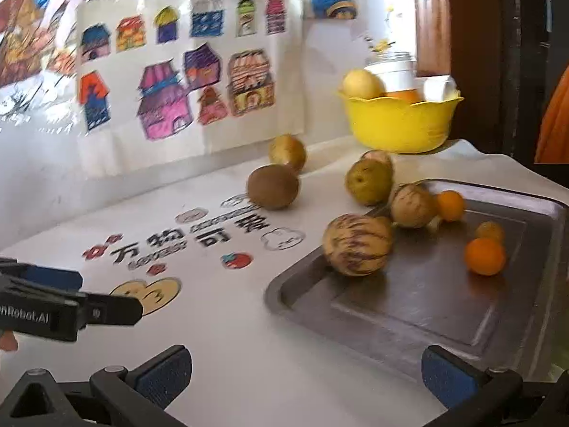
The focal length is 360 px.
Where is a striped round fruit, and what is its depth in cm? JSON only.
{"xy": [356, 242], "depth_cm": 25.9}
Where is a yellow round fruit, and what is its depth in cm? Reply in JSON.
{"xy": [362, 85], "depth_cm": 46.8}
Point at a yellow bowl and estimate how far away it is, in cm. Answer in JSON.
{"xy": [388, 123], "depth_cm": 48.9}
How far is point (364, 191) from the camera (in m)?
0.37
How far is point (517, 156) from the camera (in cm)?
72.9
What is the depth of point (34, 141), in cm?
35.6
